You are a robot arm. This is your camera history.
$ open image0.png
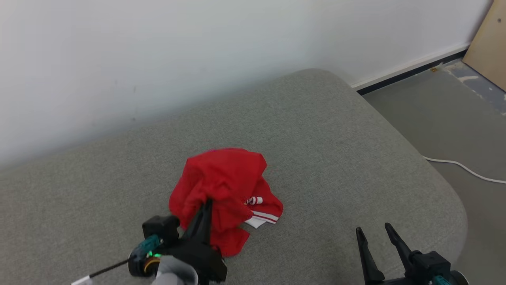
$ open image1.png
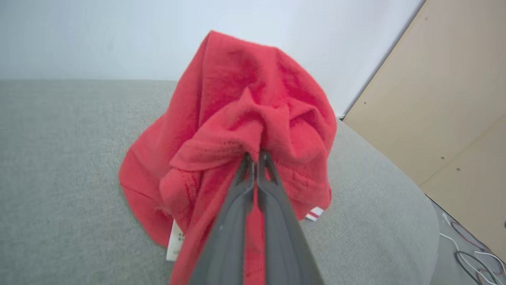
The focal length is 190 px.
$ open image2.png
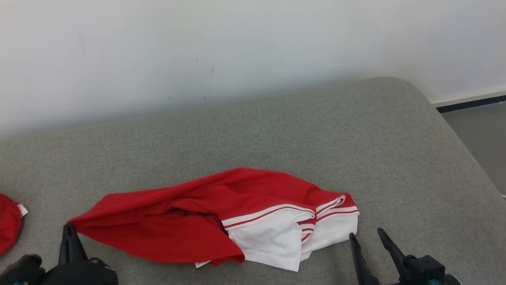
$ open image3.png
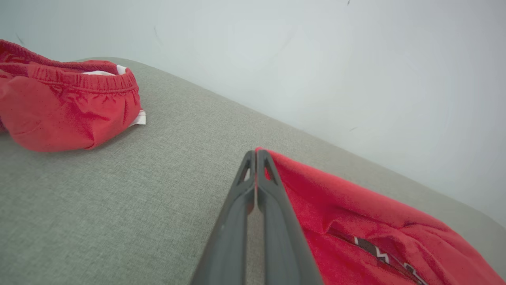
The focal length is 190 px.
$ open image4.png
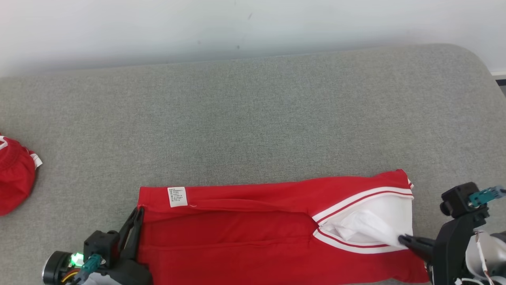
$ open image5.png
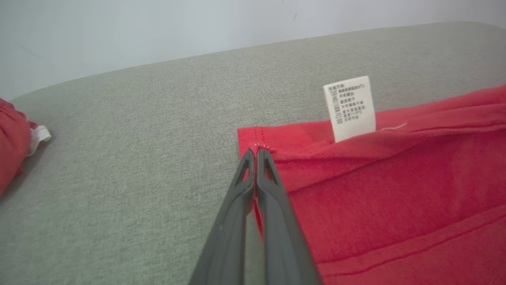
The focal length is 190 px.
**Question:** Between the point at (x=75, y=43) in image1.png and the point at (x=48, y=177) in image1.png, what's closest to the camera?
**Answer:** point at (x=48, y=177) in image1.png

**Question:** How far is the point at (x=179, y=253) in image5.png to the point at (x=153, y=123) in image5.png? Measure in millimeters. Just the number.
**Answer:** 123

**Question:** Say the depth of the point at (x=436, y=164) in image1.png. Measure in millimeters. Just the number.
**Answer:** 876

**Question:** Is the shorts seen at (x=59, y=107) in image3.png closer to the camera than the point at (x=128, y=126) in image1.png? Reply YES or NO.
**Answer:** YES

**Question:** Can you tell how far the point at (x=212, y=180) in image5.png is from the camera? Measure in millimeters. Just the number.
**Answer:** 139

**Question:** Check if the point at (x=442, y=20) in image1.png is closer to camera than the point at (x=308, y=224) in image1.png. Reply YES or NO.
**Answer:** NO

